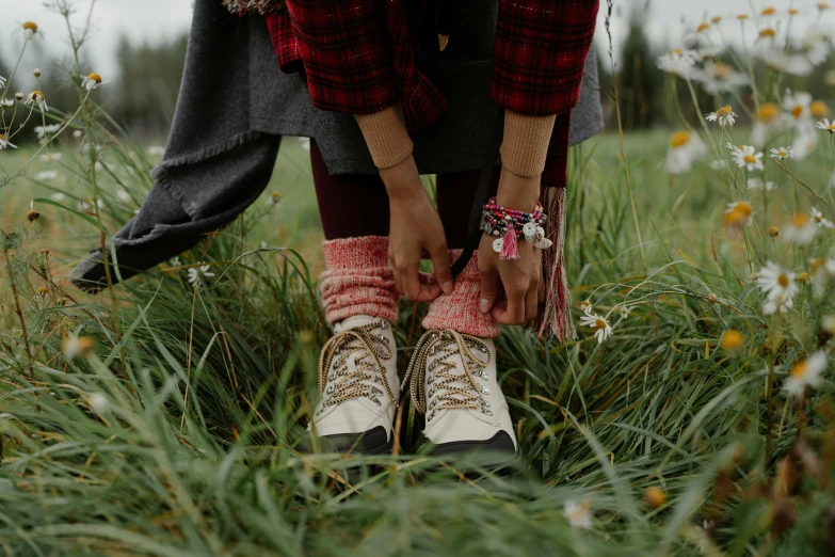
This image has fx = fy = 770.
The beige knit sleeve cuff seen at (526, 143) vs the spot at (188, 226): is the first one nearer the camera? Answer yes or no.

Yes.

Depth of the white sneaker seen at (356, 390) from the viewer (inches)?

Around 35.0 inches.

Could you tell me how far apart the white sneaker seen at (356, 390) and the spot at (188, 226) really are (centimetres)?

Around 32.3 centimetres.

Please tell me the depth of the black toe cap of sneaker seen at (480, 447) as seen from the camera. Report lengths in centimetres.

Around 81.5 centimetres.

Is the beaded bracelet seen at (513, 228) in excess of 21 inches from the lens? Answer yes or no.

Yes.

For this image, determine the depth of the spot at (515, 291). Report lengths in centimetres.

Around 87.9 centimetres.

